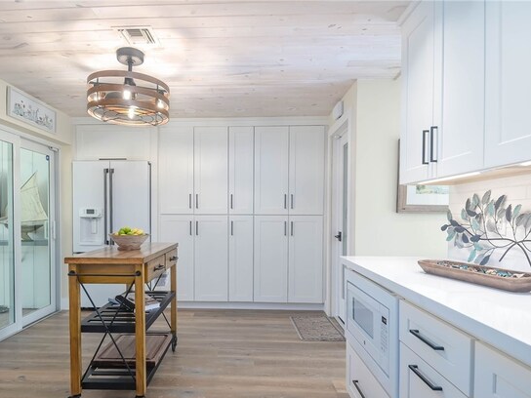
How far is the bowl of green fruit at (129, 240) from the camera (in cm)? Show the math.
Edge pixels: (110, 236), (148, 236)
Real size ~ 27.9 cm
Size in the image = 148 - 110 = 38 px
Focal length ~ 330 px
Depth = focal length * real size / size in the image = 330 * 27.9 / 38 = 242.3 cm
